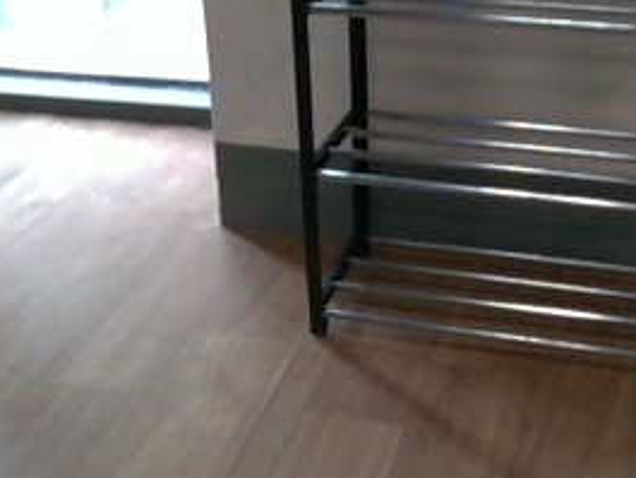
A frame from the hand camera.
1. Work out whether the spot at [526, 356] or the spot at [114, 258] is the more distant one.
the spot at [114, 258]
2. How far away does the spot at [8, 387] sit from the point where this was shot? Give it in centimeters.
around 100.5 centimetres
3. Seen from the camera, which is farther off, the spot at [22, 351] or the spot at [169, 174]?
the spot at [169, 174]
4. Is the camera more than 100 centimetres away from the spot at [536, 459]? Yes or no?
no
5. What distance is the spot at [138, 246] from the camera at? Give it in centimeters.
around 125.8 centimetres
